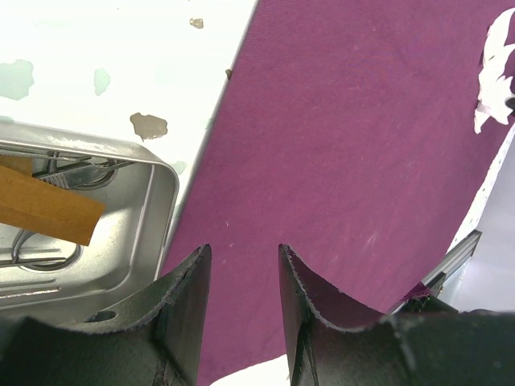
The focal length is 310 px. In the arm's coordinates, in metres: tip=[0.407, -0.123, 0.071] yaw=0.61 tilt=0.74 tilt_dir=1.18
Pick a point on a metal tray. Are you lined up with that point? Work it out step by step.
Metal tray: at (122, 260)
Spot straight below the gripper: (190, 202)
Offset right in the image ≈ -0.043 m
Offset up in the image ≈ -0.025 m
Image right, in the arm's axes = (cos(yaw), sin(yaw)) = (cos(0.61), sin(0.61)) = (0.820, 0.573)
Image up, in the arm's axes = (-sin(yaw), cos(yaw)) = (-0.573, 0.820)
Move = offset right * image right + offset up * image up = -0.043 * (0.820, 0.573) + (-0.025) * (-0.573, 0.820) = (-0.021, -0.045) m
Goal = tip + move = (0.407, -0.123) + (-0.021, -0.045) = (0.386, -0.168) m
Length of the move = sqrt((-0.021)^2 + (-0.045)^2) = 0.050 m
Lined up (within 0.02 m)? 0.050 >= 0.02, so no
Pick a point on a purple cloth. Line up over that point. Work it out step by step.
Purple cloth: at (346, 156)
Spot straight below the gripper: (190, 202)
Offset right in the image ≈ 0.149 m
Offset up in the image ≈ -0.004 m
Image right, in the arm's axes = (cos(yaw), sin(yaw)) = (cos(0.61), sin(0.61)) = (0.820, 0.573)
Image up, in the arm's axes = (-sin(yaw), cos(yaw)) = (-0.573, 0.820)
Move = offset right * image right + offset up * image up = 0.149 * (0.820, 0.573) + (-0.004) * (-0.573, 0.820) = (0.124, 0.082) m
Goal = tip + move = (0.407, -0.123) + (0.124, 0.082) = (0.531, -0.041) m
Length of the move = sqrt(0.124^2 + 0.082^2) = 0.149 m
Lined up to begin with (within 0.02 m)? 0.149 >= 0.02, so no
